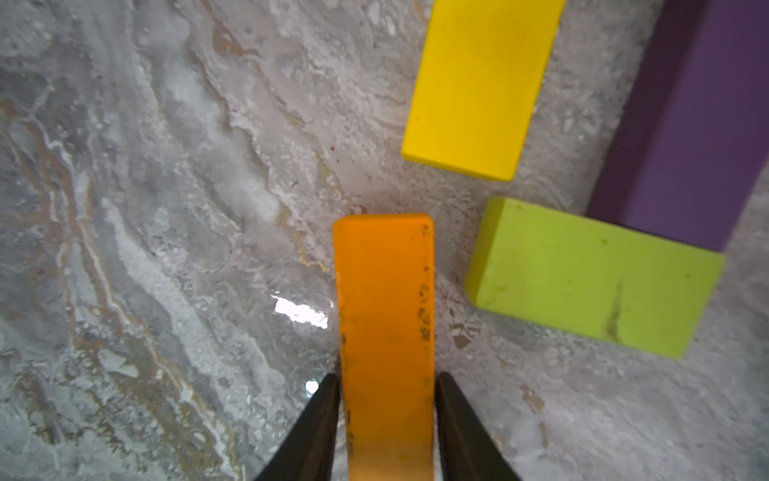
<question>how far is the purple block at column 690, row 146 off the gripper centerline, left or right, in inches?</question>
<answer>right 2.9 inches</answer>
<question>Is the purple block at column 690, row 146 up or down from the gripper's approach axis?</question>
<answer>up</answer>
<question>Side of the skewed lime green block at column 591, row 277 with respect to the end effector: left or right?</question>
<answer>right</answer>
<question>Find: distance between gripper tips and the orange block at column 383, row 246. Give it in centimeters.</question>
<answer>5.2 centimeters</answer>
